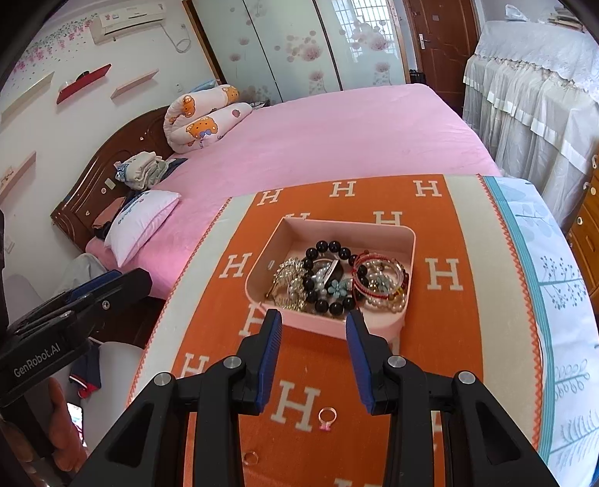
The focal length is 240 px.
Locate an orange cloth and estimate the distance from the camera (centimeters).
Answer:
[450, 342], 21.5 centimeters

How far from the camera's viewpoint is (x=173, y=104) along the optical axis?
1687mm

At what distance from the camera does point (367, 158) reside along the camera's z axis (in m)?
0.852

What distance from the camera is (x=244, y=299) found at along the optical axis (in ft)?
1.170

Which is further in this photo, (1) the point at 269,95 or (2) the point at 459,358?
(1) the point at 269,95

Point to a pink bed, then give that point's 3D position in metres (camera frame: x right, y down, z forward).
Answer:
(341,137), at (0.193, -0.515, 1.059)

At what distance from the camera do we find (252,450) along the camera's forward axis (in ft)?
0.634

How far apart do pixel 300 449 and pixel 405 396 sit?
0.218 meters

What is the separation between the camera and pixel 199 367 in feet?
0.962

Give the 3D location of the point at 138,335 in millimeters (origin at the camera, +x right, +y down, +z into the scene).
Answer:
(-1114, 601, 1267)

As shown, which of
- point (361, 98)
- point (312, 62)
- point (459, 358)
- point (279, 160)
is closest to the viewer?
point (459, 358)

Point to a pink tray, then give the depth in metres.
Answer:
[407,241], 0.296 metres

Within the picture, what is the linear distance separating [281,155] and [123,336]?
1.486 m

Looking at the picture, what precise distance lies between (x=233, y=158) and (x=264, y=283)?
1.188 m

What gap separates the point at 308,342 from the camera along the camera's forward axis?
0.276 metres

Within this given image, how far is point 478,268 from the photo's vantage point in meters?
0.262

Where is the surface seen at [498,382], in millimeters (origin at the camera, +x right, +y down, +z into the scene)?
(216, 148, 156)

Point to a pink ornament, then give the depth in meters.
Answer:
(326, 415), 0.206 meters

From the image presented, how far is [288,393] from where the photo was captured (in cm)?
23.7

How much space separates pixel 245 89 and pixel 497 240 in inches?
139.71

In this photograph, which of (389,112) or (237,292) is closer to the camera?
(237,292)

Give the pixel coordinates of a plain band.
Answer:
(251, 456)
